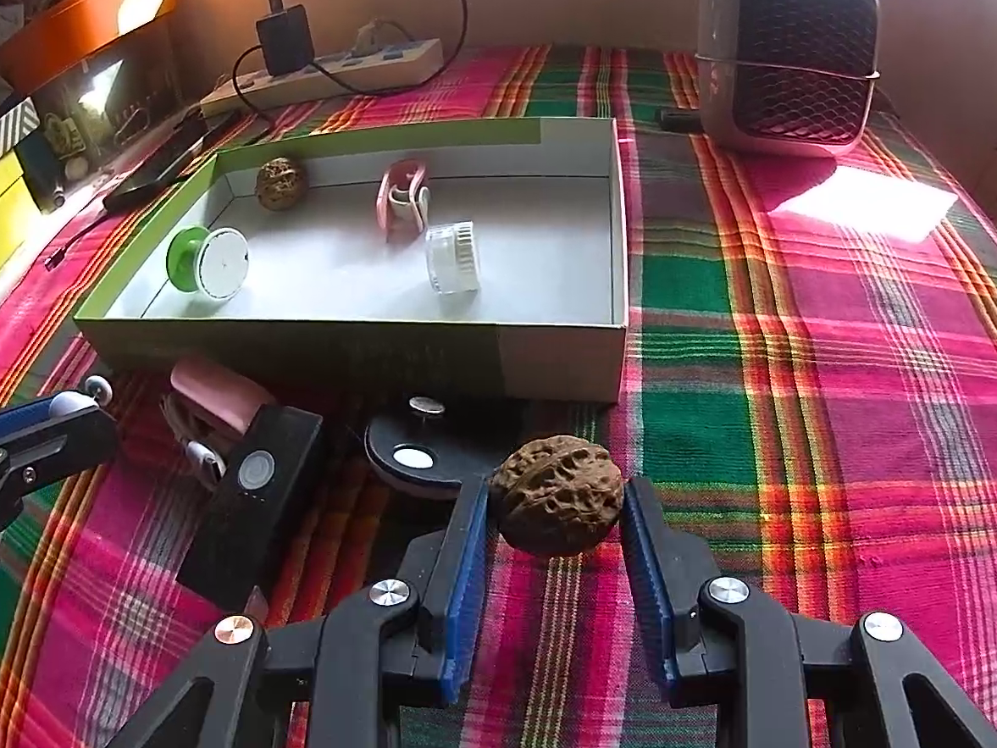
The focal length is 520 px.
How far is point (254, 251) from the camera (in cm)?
23.9
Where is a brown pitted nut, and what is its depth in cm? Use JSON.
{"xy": [556, 490], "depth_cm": 10.7}
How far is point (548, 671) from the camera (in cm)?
11.7
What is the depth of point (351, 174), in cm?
26.7
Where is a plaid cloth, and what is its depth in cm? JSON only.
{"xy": [877, 422], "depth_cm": 16.1}
